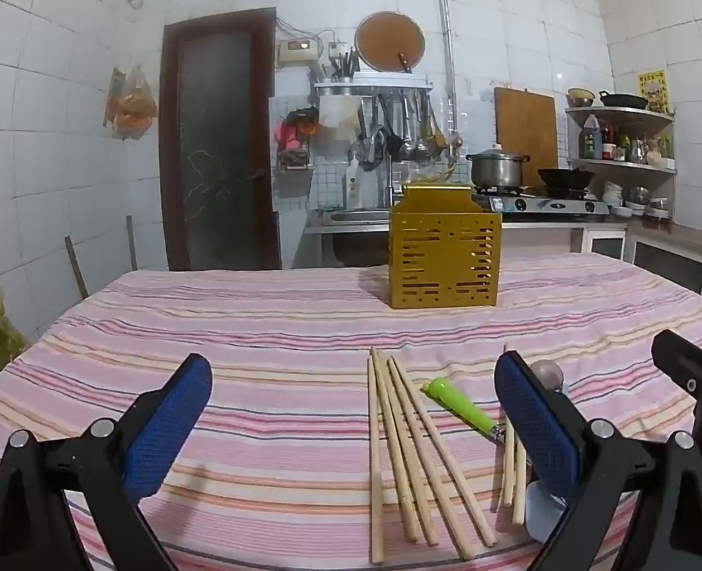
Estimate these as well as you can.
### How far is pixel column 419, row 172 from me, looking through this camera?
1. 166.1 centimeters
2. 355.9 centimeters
1.

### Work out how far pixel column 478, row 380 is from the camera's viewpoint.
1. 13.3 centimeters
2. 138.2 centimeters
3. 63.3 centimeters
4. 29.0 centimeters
4.

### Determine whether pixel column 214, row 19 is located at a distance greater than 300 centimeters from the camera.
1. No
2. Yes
1.

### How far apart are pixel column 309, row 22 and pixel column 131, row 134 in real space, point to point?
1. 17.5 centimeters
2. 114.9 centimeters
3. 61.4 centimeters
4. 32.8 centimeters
2.

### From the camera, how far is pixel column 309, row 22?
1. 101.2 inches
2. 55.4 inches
2.

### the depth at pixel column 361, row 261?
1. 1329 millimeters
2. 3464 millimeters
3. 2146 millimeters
1.

